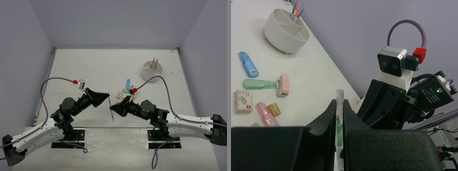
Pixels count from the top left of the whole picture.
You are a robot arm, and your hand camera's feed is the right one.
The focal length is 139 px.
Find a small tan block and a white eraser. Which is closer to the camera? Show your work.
Small tan block: pixel (274, 109), depth ~ 37.2 cm
White eraser: pixel (243, 101), depth ~ 31.9 cm
Compare the depths: 31.9 < 37.2
Closer: white eraser
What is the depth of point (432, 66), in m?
0.65
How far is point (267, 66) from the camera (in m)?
0.44
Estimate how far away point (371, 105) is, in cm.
21.4
